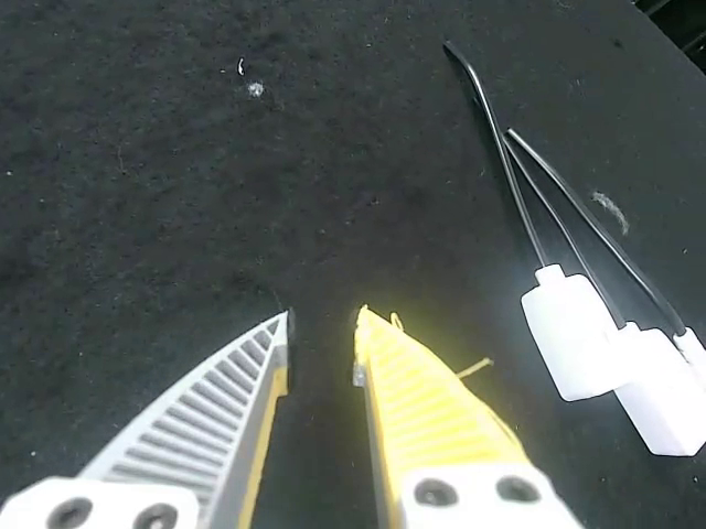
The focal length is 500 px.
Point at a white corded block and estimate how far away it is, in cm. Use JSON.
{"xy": [571, 325], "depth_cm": 19.9}
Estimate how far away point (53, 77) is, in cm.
18.4
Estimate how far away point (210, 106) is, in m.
0.201
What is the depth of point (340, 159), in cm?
21.3
